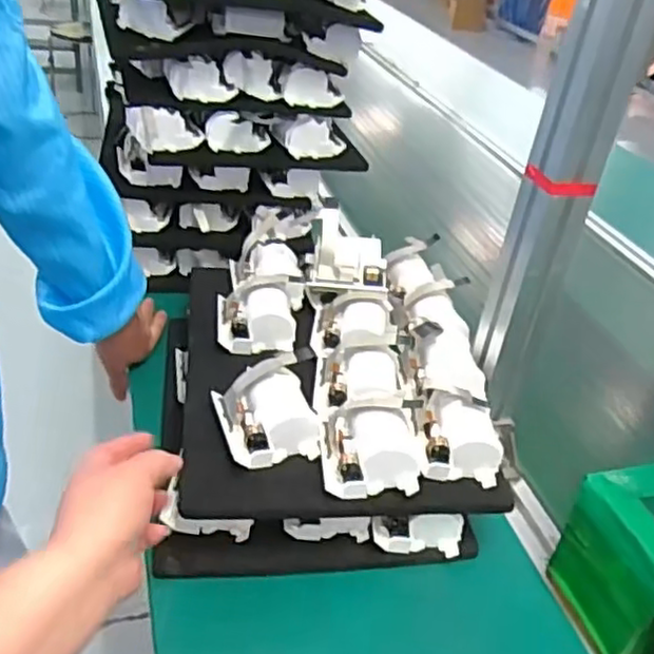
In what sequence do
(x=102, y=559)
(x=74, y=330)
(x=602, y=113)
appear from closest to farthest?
(x=102, y=559) → (x=602, y=113) → (x=74, y=330)

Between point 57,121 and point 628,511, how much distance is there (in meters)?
0.511

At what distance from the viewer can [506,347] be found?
624mm

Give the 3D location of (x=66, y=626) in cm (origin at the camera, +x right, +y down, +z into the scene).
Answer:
(-13.8, 15.9, 38.3)

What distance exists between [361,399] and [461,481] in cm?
10.0

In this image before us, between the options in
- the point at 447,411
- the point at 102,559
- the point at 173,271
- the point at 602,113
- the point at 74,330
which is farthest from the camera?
the point at 173,271

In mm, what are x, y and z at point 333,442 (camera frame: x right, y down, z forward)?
(5, 90, 561)

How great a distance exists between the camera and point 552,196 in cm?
55.0

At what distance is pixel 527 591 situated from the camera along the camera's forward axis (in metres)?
0.574

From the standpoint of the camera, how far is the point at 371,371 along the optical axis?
0.624 m

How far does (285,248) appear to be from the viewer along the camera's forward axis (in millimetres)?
787

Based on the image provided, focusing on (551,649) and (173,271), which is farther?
(173,271)

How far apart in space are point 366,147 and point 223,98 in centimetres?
87.9

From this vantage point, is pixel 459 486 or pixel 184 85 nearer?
pixel 459 486

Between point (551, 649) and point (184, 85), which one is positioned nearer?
point (551, 649)

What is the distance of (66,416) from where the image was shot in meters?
1.287

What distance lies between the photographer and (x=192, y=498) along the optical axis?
53.1 centimetres

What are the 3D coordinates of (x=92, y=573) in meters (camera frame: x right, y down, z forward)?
(-0.128, 0.134, 0.392)

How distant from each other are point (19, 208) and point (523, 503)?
49.8cm

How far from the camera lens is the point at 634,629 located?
49.0 cm

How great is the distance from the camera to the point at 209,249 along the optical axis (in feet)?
2.845

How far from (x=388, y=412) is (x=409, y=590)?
0.480ft

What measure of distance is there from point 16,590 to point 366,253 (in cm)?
44.9
